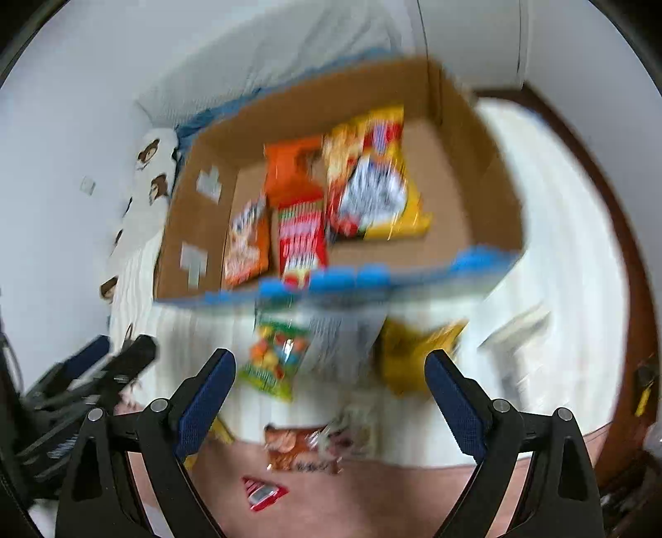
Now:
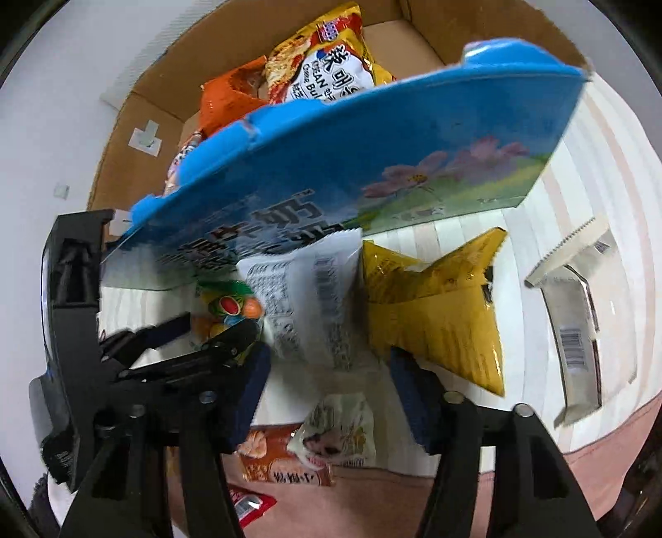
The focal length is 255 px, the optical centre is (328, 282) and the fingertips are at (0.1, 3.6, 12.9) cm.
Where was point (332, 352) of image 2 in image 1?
[356, 380]
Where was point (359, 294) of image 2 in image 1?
[377, 345]
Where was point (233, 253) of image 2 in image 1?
[294, 302]
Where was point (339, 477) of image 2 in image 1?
[345, 466]
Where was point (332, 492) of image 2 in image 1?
[338, 479]
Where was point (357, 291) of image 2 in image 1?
[377, 343]
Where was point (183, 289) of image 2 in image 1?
[237, 317]
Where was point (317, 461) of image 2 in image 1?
[334, 451]
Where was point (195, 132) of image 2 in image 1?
[261, 197]
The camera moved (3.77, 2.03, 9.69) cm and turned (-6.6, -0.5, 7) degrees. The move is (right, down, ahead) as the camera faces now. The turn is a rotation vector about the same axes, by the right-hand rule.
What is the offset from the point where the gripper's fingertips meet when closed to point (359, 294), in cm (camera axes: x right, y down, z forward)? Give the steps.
Same point in image 1: (377, 345)
Lens distortion: too large to triangulate
Depth ≈ 14.0 cm
Right of the camera = (x − centre x) × depth ÷ focal length = (359 − 328) × 14.0 ÷ 255 = 1.7 cm
Down from the camera = (y − centre y) × depth ÷ focal length = (294 − 282) × 14.0 ÷ 255 = 0.7 cm
From the fingertips = (right, down, depth) − fingertips = (1.7, 0.7, 14.0) − (0.1, 3.6, 12.9) = (1.6, -2.9, 1.1) cm
Between the fingers? no
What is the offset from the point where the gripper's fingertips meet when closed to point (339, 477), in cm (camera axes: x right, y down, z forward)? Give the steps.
Same point in image 1: (345, 466)
Lens distortion: too large to triangulate
Depth ≈ 16.3 cm
Right of the camera ≈ 0.9 cm
Down from the camera ≈ 15.9 cm
From the fingertips = (right, down, depth) − fingertips = (0.9, 15.9, 16.3) − (0.1, 3.6, 12.9) = (0.8, 12.3, 3.4) cm
Between the fingers? no
